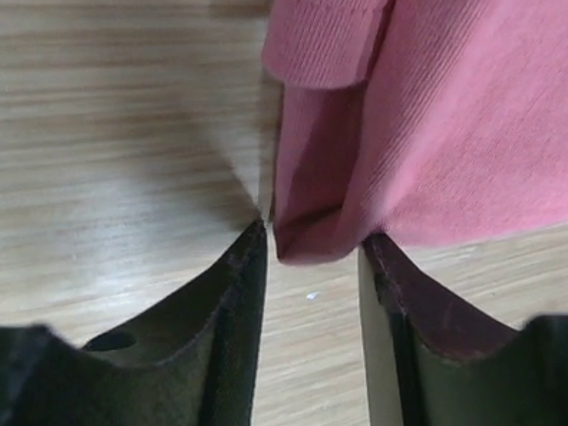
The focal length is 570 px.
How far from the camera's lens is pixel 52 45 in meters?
0.095

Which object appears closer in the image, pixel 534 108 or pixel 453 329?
pixel 453 329

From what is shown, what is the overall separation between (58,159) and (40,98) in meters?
0.015

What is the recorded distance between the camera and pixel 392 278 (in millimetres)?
102

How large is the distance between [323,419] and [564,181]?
7.24 inches

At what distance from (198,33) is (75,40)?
0.069 feet

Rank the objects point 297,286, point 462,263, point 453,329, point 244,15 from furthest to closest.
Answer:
point 462,263, point 297,286, point 244,15, point 453,329

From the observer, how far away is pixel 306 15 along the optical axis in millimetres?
90

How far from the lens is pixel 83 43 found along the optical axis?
0.317 ft

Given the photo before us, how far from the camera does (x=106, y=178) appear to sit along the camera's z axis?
12.1 cm

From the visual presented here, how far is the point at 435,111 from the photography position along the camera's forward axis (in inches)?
4.09

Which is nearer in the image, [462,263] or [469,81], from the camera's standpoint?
[469,81]

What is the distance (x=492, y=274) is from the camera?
0.232 metres

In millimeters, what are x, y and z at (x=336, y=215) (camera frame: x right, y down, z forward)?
(13, 1, 137)

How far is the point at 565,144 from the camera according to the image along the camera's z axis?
0.132 metres

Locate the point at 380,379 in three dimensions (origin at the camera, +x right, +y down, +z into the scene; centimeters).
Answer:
(1.6, 2.7, 9.3)

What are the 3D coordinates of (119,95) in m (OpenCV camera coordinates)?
(-0.031, -0.022, 0.107)

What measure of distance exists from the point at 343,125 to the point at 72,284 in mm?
76

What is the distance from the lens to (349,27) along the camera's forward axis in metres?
0.092

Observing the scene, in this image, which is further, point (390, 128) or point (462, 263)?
point (462, 263)

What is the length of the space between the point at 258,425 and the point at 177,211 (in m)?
0.150

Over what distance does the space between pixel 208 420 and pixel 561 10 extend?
0.098 m

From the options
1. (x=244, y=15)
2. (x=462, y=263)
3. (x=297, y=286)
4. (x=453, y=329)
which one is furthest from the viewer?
(x=462, y=263)
